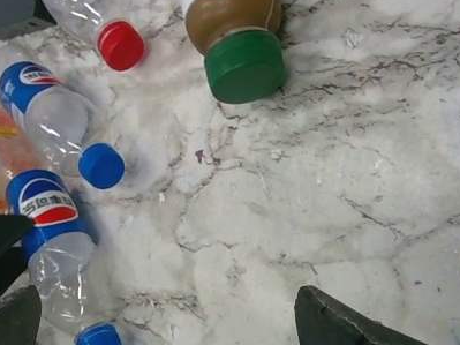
depth reading for the blue-capped bottle located at (x=55, y=118)	14 in.
lens-to-blue cap located at (x=102, y=167) distance	13 in.
